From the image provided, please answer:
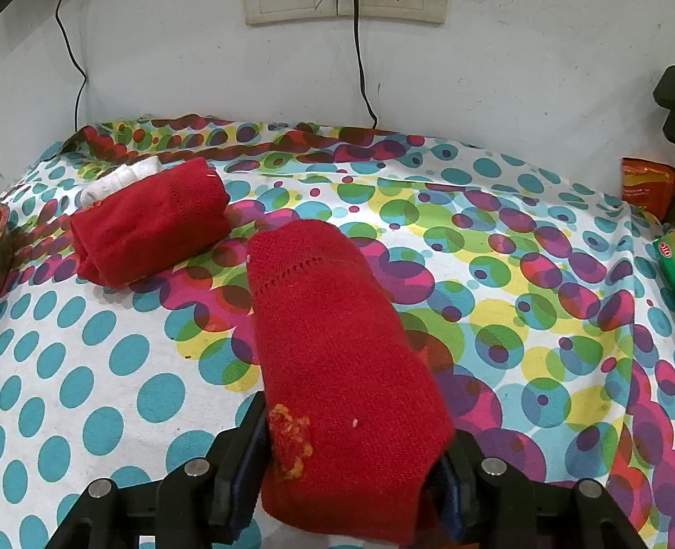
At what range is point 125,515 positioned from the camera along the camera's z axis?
0.055 meters

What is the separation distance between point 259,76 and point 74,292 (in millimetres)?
246

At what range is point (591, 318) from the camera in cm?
14.5

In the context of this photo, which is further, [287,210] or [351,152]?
[351,152]

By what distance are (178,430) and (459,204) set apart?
0.681ft

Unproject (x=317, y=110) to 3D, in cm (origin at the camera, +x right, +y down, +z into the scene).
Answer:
(-1.9, -15.6, 29.8)

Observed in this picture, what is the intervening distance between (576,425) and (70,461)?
0.729 feet

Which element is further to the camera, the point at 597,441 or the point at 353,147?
the point at 353,147

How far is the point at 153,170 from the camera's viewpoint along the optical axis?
23.0 centimetres

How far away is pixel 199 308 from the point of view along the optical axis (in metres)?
0.163

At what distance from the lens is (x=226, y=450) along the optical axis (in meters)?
0.077

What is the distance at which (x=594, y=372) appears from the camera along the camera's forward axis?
11.8cm

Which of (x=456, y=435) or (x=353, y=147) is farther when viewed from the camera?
(x=353, y=147)

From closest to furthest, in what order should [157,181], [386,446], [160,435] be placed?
[386,446], [160,435], [157,181]

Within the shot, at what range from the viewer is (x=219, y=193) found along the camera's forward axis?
6.99 inches

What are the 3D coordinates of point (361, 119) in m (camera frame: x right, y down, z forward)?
(0.021, -0.144, 0.293)

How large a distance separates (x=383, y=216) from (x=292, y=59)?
18.4 centimetres

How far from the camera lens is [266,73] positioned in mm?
281

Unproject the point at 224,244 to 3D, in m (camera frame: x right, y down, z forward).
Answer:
(-0.068, -0.019, 0.198)

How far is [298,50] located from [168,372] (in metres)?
0.276

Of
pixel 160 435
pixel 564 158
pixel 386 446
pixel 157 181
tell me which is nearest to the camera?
pixel 386 446

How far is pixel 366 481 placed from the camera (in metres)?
0.072

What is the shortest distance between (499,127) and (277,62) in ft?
0.677
